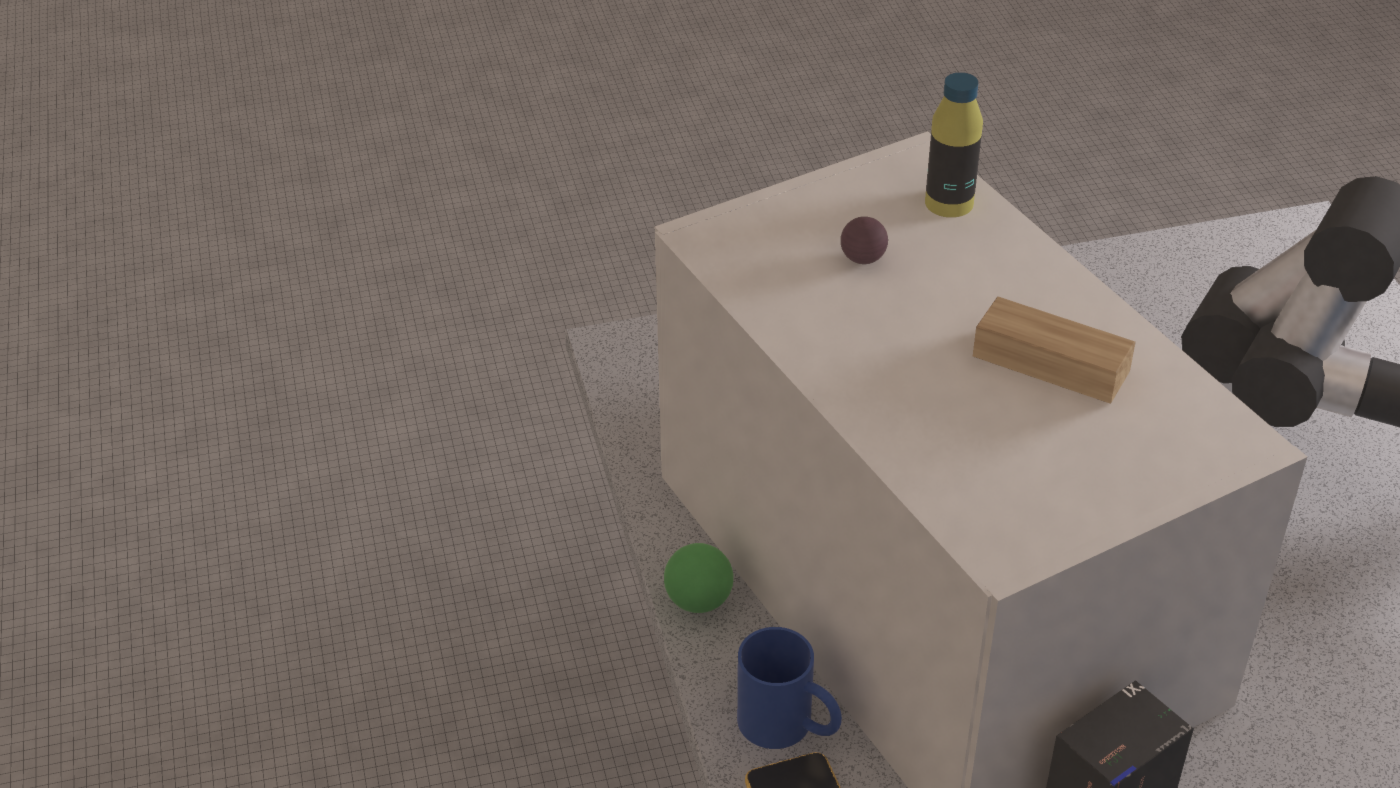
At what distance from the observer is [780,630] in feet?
5.518

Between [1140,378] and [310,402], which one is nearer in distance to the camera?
[1140,378]

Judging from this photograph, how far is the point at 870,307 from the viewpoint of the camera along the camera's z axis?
165.6 centimetres

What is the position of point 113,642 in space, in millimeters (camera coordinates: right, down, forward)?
(-867, 367, 2791)

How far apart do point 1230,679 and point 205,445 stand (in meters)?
1.919

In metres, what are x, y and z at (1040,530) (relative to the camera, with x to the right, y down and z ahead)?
(0.262, 0.105, 1.456)

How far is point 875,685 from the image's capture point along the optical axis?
164.8 cm

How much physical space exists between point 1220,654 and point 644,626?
1.283m

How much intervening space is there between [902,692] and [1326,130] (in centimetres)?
252.4

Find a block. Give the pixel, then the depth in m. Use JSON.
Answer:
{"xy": [1053, 349], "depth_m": 1.559}

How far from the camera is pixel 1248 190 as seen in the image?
3.605 meters

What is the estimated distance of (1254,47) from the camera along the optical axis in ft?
13.056

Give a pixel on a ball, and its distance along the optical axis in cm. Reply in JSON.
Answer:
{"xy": [698, 578], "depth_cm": 176.9}

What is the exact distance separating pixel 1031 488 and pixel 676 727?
1.279 meters

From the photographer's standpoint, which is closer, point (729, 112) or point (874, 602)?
point (874, 602)

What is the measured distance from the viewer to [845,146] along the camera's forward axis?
3.721 metres

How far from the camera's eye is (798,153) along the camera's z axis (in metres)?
3.704

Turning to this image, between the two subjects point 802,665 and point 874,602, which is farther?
point 802,665

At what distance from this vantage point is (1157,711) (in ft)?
5.037
